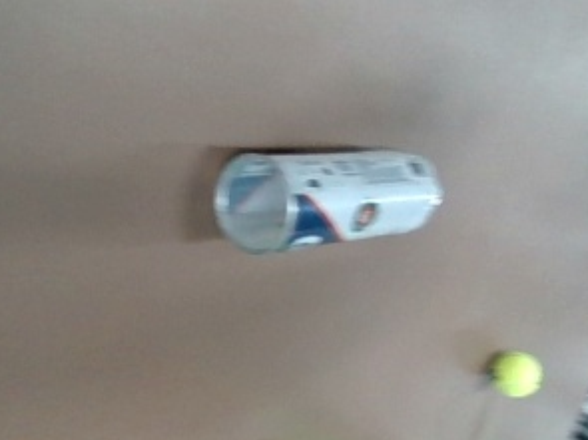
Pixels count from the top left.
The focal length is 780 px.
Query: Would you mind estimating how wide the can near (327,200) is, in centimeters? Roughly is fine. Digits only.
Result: 7
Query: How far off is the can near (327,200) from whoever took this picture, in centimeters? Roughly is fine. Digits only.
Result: 58
